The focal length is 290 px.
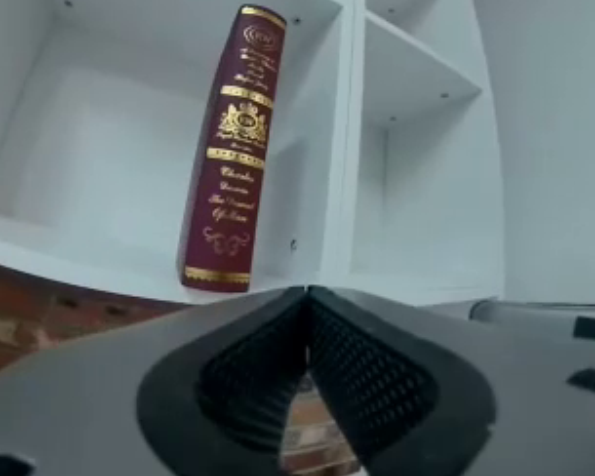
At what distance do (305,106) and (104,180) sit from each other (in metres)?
0.304

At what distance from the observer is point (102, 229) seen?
38.5cm

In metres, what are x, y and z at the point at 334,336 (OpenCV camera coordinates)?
(0.012, 0.034, 0.103)

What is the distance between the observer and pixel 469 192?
1.397 feet

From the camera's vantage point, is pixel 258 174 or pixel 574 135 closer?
pixel 258 174

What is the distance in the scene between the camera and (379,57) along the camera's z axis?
1.134 feet

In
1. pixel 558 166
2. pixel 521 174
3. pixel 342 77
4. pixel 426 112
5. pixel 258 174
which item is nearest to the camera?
pixel 258 174

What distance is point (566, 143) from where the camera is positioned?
52.5 cm

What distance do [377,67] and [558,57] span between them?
0.600 metres

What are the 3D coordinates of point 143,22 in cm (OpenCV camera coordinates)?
(-22.7, -28.8, 31.3)

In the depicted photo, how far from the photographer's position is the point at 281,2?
26.6cm

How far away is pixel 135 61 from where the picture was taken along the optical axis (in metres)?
0.371

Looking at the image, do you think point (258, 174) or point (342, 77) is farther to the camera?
point (342, 77)

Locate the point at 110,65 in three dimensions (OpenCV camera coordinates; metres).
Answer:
(-0.296, -0.245, 0.355)

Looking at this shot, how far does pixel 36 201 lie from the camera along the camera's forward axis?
337 mm

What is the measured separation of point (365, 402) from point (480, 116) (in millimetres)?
474

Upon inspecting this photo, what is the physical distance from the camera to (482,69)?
15.54 inches

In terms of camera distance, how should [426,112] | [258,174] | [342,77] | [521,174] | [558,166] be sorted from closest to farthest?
[258,174]
[342,77]
[426,112]
[558,166]
[521,174]

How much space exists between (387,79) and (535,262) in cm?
58.0

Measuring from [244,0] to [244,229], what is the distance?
0.909 feet

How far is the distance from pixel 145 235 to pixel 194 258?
0.276 meters

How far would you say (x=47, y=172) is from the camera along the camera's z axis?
34.1cm

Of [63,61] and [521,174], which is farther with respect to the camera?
[521,174]
